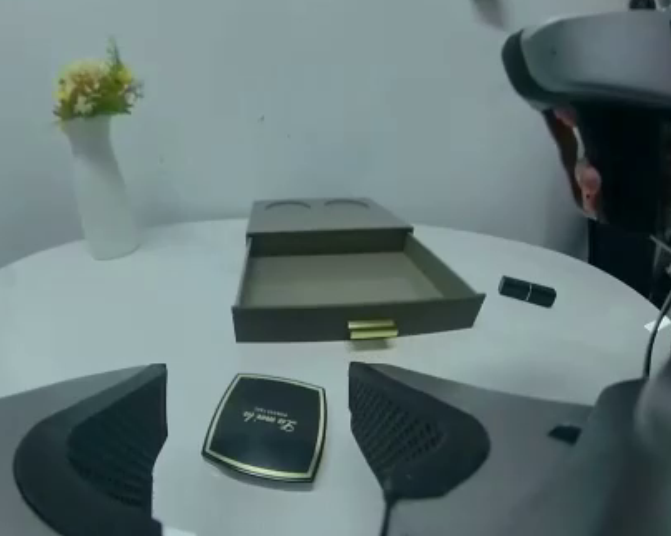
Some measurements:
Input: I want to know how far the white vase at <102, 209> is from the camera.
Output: 268 mm
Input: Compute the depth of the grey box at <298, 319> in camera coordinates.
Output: 203 mm
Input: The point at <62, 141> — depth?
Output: 347 mm
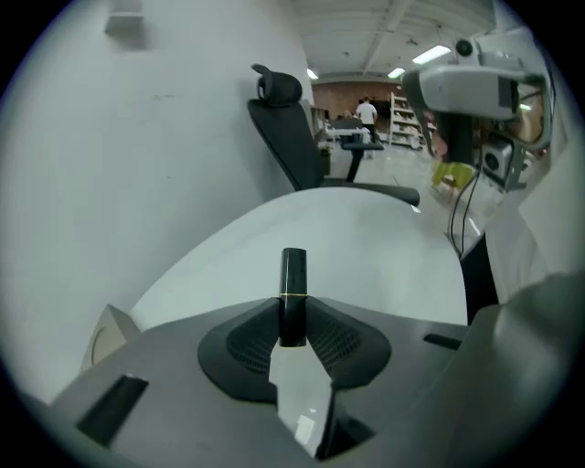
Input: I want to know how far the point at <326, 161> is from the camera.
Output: 1037 mm
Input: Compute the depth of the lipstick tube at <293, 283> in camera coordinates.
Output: 106 mm
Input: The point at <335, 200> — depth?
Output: 281 mm
